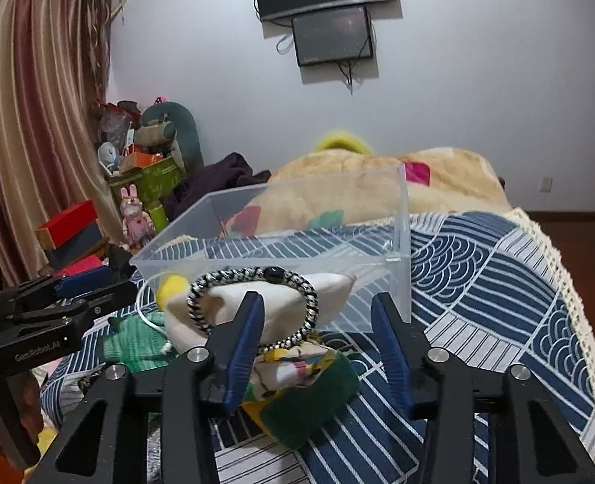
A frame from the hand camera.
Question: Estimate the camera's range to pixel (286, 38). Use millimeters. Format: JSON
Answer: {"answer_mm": 1282}

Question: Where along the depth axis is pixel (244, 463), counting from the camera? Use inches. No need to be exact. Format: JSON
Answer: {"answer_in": 5}

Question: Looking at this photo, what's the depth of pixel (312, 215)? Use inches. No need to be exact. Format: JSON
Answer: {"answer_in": 14}

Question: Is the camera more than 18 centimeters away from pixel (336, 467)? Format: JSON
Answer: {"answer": false}

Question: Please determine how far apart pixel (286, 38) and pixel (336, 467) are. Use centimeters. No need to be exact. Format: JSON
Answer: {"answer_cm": 169}

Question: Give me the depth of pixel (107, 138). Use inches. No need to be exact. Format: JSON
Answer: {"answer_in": 65}

